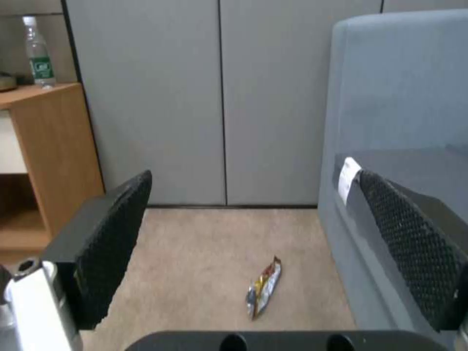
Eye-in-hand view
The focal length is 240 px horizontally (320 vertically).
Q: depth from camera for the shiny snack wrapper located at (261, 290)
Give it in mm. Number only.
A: 681
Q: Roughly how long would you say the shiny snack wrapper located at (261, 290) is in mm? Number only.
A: 197
